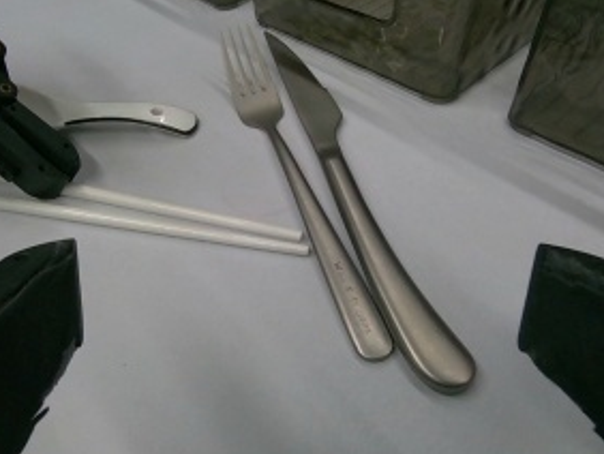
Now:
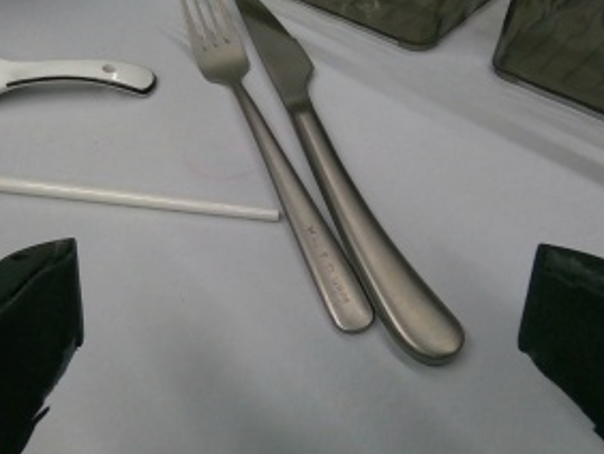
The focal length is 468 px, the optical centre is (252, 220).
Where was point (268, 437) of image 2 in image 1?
[294, 452]
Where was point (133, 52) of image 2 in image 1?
[178, 96]
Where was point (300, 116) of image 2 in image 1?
[330, 161]
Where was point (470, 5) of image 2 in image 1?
[488, 63]
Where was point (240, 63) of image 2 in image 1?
[275, 109]
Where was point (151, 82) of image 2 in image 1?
[193, 125]
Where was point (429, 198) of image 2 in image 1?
[446, 240]
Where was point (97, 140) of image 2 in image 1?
[144, 175]
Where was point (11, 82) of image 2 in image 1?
[69, 121]
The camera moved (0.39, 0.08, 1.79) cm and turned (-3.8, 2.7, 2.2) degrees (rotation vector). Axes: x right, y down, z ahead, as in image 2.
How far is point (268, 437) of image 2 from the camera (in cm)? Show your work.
In image 1: (294, 452)
Lens distortion: small
Corrected for the turn = (294, 452) rotated by (3.8, -2.7, -2.2) degrees = (279, 413)
Shift in y = 413 − 437 = -24 px
Pixels from centre = 413 − 220 = 193 px
Depth = (focal length × move down − pixels from centre × move ahead) ÷ shift = (468 × 0.08 − 193 × 1.79) ÷ (-24) = (37.44 − 345.47) ÷ (-24) = -308.03 ÷ (-24) = 12.8 cm
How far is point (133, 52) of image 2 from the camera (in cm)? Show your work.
In image 1: (178, 96)
Lens distortion: small
Corrected for the turn = (178, 96) rotated by (3.8, -2.7, -2.2) degrees = (148, 64)
Shift in x = 148 − 133 = 15 px
Pixels from centre = 148 − 252 = -104 px
Depth = (focal length × move right − pixels from centre × move ahead) ÷ shift = (468 × 0.39 − (-104) × 1.79) ÷ 15 = (182.52 − (-186.16)) ÷ 15 = 368.68 ÷ 15 = 24.6 cm
